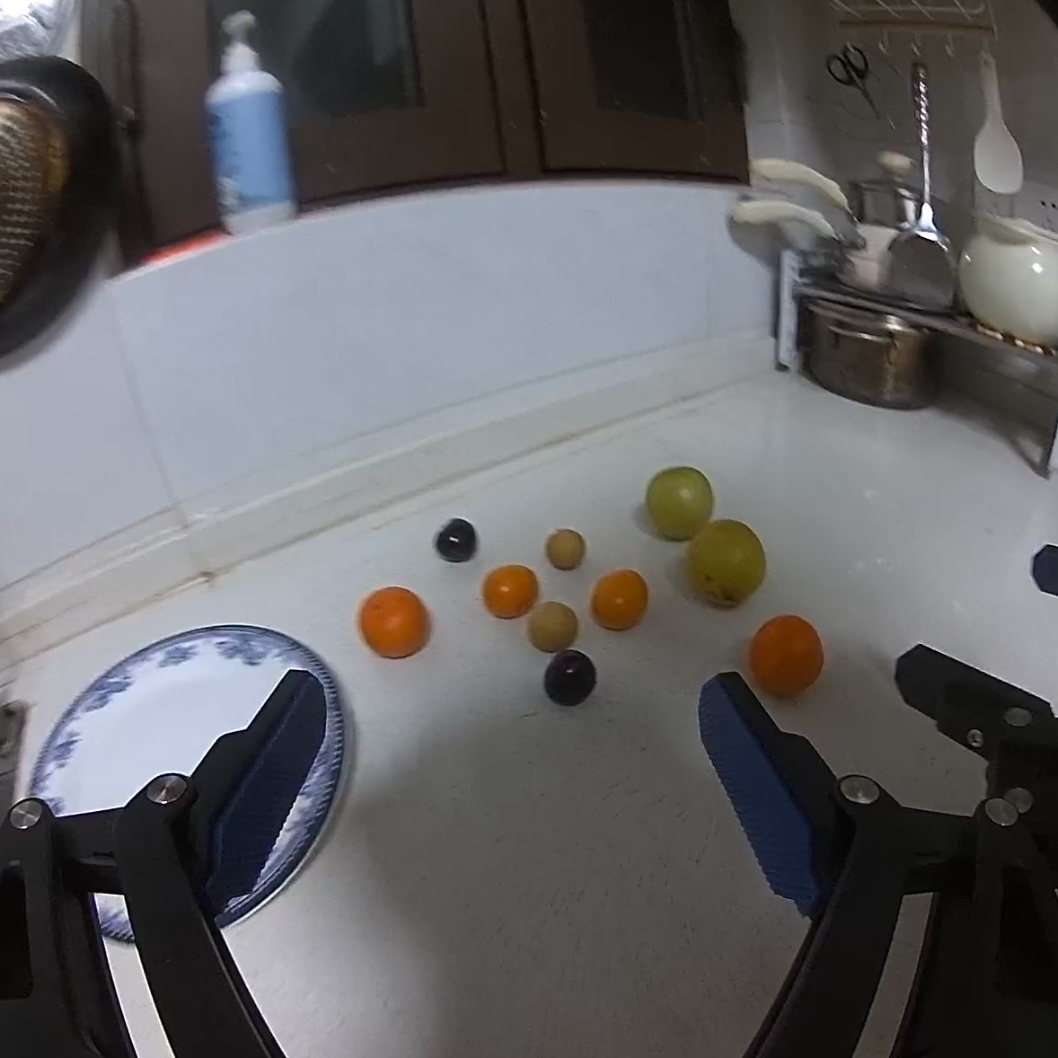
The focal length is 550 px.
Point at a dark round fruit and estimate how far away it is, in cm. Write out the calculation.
Position in the image: (570, 675)
Endpoints: (569, 649), (569, 705)
Size in the image = 705 - 649 = 56 px
True size ~ 2.8 cm
Distance = focal length * true size / size in the image = 550 * 2.8 / 56 = 27.5 cm
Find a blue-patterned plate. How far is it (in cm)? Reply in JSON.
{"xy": [151, 716], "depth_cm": 27.2}
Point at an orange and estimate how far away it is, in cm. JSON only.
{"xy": [785, 651], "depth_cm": 23.6}
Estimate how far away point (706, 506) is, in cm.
35.6
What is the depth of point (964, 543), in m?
0.323
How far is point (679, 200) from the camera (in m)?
0.491
